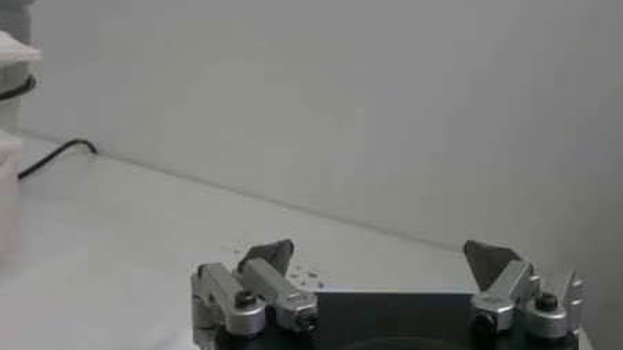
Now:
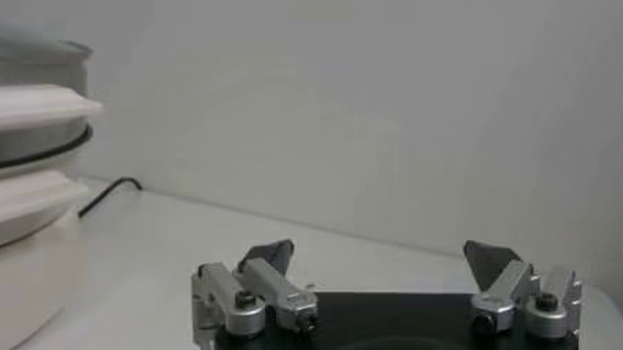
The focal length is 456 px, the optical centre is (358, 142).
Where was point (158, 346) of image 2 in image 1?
[97, 311]
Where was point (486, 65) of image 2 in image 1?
[456, 47]
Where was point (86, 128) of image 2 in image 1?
[29, 79]
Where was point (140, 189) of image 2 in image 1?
[95, 153]
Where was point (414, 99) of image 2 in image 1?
[382, 76]
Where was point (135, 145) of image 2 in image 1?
[91, 106]
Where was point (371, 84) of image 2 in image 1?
[340, 58]
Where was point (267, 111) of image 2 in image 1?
[231, 80]
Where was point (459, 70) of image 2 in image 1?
[430, 49]
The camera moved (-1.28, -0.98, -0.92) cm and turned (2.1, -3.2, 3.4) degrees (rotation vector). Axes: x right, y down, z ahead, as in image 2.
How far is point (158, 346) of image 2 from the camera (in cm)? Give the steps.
Same point in image 1: (97, 311)
Lens distortion: small
With the camera's turn undone = (97, 311) rotated by (-2.1, 3.2, -3.4) degrees = (137, 339)
Disparity in x = 137 - 158 = -21 px
Pixels from centre = 137 - 358 = -221 px
Depth = (focal length · move right - pixels from centre · move ahead) / disparity = (456 · (-1.28) - (-221) · (-0.92)) / (-21) = (-583.68 - 203.32) / (-21) = -787 / (-21) = 37.5 cm
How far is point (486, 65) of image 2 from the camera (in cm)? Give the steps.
Same point in image 1: (456, 47)
Lens distortion: small
With the camera's turn undone = (456, 47) rotated by (-2.1, 3.2, -3.4) degrees = (477, 57)
Disparity in x = 477 - 486 = -9 px, too small to triangulate
Depth by eye ≈ 55.5 cm
